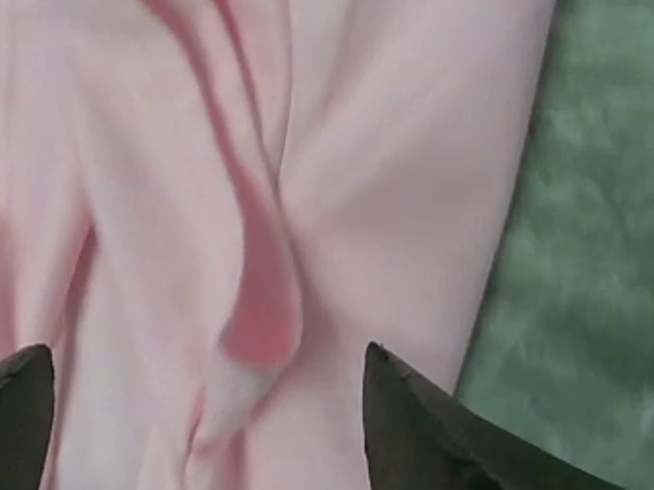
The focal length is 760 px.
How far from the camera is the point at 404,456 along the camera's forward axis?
0.364 ft

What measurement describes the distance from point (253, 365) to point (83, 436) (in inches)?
3.29

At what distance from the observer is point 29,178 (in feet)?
0.828

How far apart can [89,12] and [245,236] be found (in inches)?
3.16

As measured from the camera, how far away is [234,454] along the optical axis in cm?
23.8

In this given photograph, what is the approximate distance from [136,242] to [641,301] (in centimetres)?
14.0

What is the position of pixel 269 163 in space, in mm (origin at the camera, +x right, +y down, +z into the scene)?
(-18, -24, 226)

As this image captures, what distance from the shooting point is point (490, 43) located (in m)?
0.202

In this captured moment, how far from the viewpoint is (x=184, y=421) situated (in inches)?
9.24

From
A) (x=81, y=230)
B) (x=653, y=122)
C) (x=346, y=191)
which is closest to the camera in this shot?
(x=653, y=122)

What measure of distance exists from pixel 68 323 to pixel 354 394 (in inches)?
4.01

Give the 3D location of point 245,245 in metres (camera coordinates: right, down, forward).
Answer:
(-0.024, 0.000, 0.223)

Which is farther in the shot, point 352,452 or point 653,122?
point 352,452

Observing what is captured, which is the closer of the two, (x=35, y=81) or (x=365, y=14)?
(x=365, y=14)

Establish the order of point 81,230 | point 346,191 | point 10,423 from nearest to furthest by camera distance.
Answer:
point 10,423 < point 346,191 < point 81,230

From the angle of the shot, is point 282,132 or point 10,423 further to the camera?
point 282,132

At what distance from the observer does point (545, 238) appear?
0.677 ft

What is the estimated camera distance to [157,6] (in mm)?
210

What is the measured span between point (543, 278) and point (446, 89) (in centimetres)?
5.6

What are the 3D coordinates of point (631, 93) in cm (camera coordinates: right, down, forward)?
(7.4, -3.7, 19.7)

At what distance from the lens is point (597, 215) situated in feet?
0.663

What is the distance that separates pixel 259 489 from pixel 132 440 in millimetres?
48

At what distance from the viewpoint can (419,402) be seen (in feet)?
0.366
